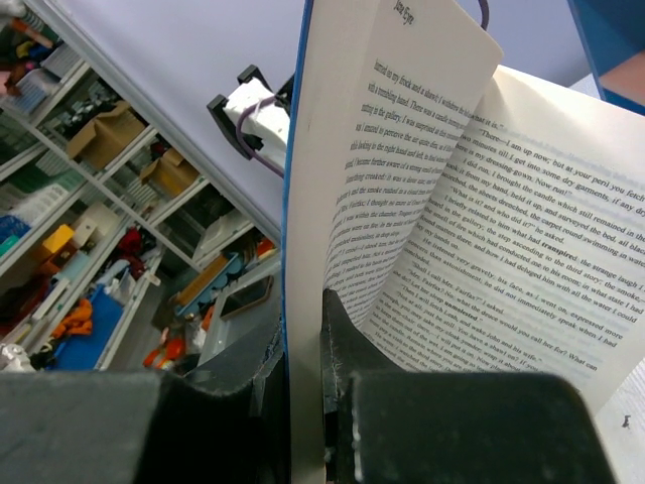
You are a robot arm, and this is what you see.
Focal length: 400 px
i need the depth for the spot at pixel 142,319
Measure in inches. 95.4 inches
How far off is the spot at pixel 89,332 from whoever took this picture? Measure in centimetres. 180.3 centimetres
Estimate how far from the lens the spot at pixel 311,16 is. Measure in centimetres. 7.6 centimetres
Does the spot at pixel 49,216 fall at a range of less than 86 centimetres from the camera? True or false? False
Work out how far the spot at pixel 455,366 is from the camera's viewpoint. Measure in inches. 9.1 inches
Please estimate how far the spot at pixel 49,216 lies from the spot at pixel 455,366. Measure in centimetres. 232.2 centimetres
